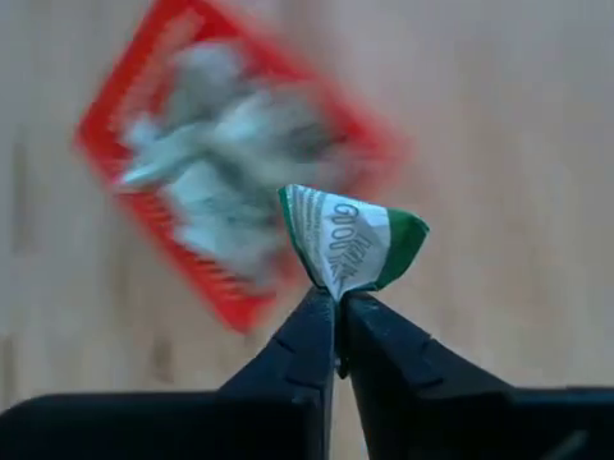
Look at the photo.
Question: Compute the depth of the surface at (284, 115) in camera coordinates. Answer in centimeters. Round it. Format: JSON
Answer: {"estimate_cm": 21}

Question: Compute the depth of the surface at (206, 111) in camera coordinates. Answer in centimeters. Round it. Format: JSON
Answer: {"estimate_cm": 22}

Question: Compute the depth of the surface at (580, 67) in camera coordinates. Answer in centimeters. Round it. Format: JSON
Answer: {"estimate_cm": 19}

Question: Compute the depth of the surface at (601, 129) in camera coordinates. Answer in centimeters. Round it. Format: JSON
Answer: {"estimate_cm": 19}

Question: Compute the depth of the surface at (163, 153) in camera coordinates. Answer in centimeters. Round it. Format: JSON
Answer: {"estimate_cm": 22}

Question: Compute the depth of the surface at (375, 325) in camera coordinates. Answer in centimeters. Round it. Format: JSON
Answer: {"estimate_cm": 8}

